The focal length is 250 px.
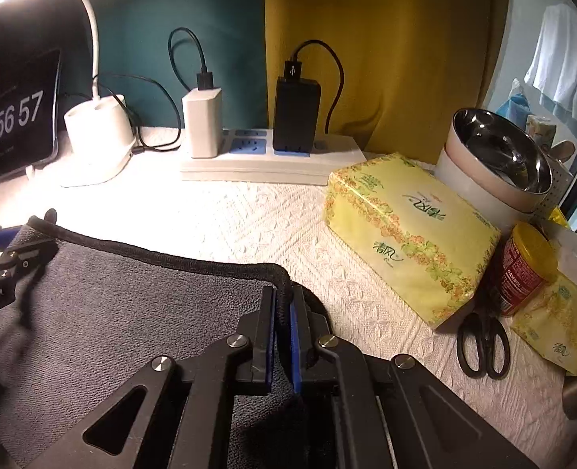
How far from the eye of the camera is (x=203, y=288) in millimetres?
134

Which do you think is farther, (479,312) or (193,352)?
(479,312)

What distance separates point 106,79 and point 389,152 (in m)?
0.370

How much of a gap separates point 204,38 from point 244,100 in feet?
0.298

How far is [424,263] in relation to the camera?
0.123 m

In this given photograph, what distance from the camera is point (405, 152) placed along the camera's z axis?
0.258 meters

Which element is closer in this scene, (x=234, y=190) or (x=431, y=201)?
(x=431, y=201)

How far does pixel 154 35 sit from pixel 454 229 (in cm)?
33.3

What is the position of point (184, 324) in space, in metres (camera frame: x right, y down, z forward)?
(-0.055, 0.049, 0.117)

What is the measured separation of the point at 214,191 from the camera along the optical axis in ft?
0.683

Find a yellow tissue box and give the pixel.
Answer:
(409, 231)

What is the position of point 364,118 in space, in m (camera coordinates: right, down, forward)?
(0.085, -0.129, 0.245)

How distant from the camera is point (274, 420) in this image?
0.084m

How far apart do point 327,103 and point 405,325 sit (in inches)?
9.06

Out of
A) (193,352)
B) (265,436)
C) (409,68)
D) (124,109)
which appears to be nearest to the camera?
(265,436)

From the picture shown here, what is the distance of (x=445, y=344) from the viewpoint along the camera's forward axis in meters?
0.129

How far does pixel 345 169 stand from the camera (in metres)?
0.163

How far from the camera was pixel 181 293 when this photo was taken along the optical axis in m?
0.130
